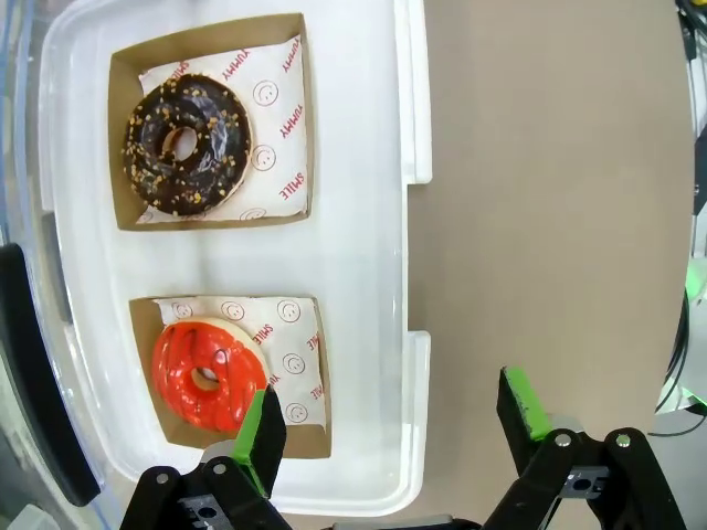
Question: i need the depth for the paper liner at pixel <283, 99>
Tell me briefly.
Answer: About 247 millimetres from the camera.

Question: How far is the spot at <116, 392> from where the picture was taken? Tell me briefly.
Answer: Maybe 313 millimetres.

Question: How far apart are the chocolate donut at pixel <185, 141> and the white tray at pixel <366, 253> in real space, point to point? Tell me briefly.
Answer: Just about 144 millimetres.

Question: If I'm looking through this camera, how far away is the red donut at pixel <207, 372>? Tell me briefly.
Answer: 276 millimetres from the camera.

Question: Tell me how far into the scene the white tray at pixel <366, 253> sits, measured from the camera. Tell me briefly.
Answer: Roughly 270 millimetres.

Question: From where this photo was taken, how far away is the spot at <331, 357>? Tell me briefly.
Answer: Estimated at 291 millimetres.

